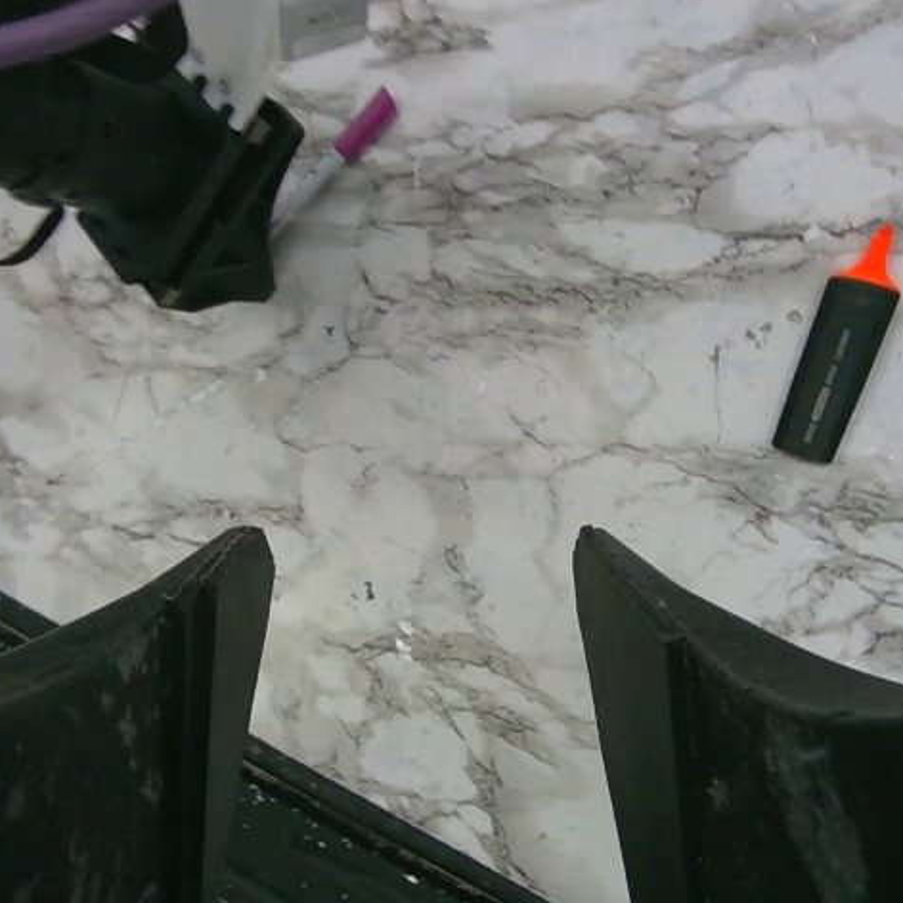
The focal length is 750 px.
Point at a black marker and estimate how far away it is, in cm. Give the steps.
Pixel: (838, 358)
Opposite edges: (803, 460), (885, 225)
Apparent size = sqrt((885 - 803)**2 + (460 - 225)**2) = 249 px
Physical size ~ 10.2 cm
Distance from the camera = focal length * physical size / apparent size = 750 * 10.2 / 249 = 30.7 cm
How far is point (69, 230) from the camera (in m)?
0.47
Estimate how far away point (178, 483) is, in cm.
41.9
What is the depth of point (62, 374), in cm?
46.0
